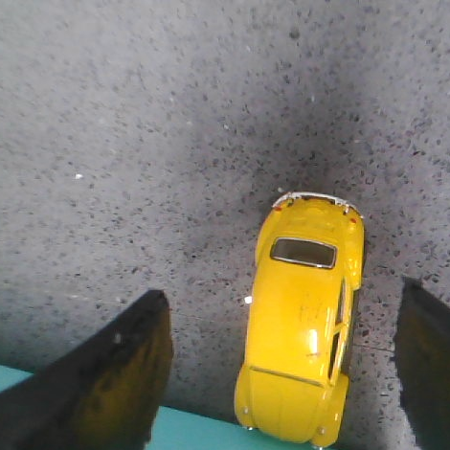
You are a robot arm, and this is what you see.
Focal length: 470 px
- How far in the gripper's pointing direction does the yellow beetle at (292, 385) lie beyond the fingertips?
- 41mm
